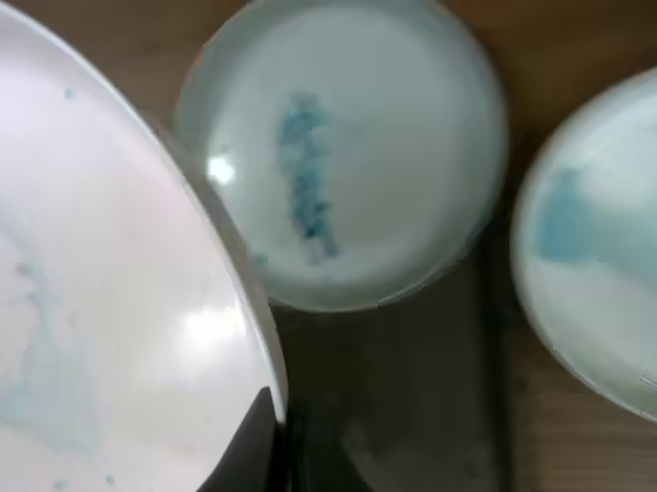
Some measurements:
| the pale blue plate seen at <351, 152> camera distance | 28.1 cm |
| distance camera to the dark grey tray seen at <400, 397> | 27.5 cm |
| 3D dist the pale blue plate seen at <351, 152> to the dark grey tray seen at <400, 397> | 15.4 cm |
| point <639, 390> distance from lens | 24.6 cm |
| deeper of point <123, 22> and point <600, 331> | point <123, 22> |
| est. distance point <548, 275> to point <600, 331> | 4.1 cm |
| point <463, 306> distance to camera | 27.0 cm |
